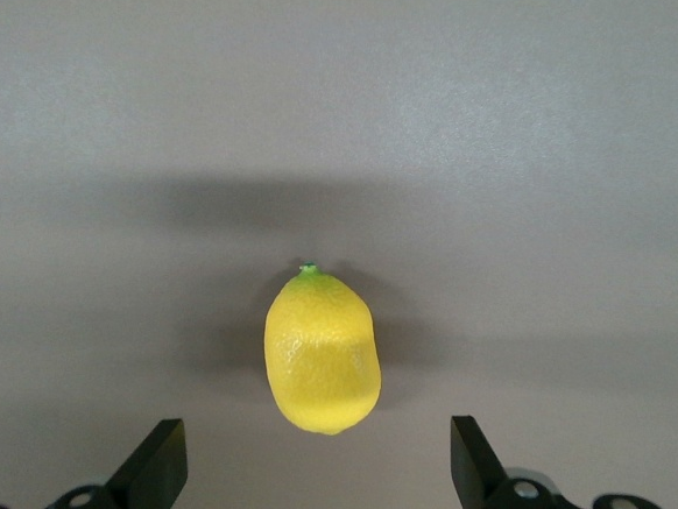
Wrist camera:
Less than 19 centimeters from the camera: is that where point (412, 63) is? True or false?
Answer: false
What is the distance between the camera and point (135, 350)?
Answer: Point (135, 350) sits about 28.9 centimeters away.
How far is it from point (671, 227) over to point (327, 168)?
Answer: Straight line: 19.6 centimeters.
